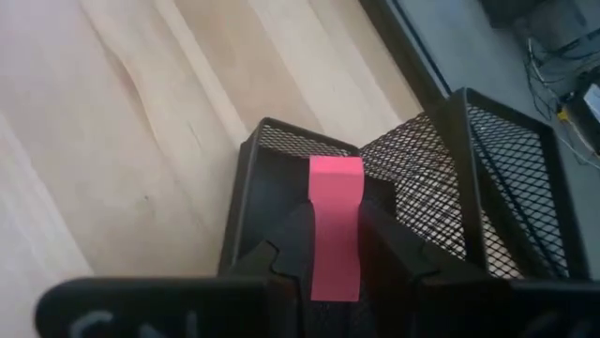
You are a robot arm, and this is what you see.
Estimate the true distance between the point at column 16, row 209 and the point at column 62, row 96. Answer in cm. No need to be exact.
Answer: 5
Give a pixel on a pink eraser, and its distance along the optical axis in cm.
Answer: column 335, row 221, 10 cm
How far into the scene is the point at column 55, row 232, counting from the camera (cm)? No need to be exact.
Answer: 12
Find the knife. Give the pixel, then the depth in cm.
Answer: knife not visible
